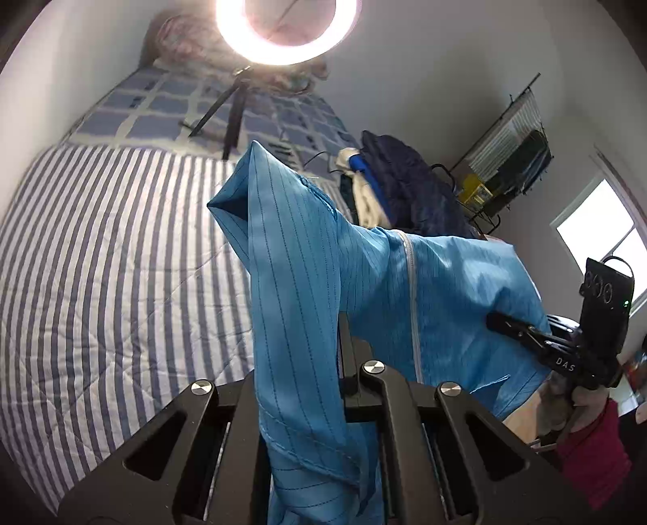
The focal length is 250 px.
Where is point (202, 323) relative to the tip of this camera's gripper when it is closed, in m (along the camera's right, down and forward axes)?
(-0.142, 0.043, 0.129)

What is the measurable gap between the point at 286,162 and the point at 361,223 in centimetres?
25.9

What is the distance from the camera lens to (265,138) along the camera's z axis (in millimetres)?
638

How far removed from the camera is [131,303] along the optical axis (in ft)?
0.722

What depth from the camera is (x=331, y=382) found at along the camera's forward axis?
0.238 feet

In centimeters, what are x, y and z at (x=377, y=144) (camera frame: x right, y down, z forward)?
(11.7, -24.7, 50.4)

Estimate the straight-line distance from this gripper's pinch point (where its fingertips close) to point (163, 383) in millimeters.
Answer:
199

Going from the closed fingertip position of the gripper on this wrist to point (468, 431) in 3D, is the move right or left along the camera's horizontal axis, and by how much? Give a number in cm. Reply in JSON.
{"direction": "right", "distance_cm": 3.9}

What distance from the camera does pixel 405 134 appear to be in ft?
5.368

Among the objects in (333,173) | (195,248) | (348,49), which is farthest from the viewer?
(348,49)

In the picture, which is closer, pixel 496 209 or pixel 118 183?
pixel 118 183

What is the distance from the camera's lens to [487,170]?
1820 mm

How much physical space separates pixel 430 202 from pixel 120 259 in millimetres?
568

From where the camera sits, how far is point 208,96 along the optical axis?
62.3cm

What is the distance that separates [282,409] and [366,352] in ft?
0.146

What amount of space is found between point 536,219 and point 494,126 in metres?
1.494

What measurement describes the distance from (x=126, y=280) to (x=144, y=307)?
44 millimetres

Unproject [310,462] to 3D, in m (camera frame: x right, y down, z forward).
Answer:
(-0.004, 0.059, 0.054)

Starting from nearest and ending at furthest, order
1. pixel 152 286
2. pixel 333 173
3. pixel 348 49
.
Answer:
pixel 152 286 < pixel 333 173 < pixel 348 49

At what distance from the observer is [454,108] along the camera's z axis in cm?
146.7

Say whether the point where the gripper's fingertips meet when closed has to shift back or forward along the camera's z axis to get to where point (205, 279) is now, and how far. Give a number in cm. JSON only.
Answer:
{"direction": "forward", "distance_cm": 16.3}

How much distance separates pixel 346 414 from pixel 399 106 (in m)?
1.797

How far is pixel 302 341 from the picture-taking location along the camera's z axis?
0.075 meters

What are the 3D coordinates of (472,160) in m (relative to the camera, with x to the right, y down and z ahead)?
(1.221, -0.798, 1.709)

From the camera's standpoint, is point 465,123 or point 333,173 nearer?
point 333,173

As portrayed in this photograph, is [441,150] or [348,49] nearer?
[348,49]

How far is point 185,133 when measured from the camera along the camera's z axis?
0.459 metres
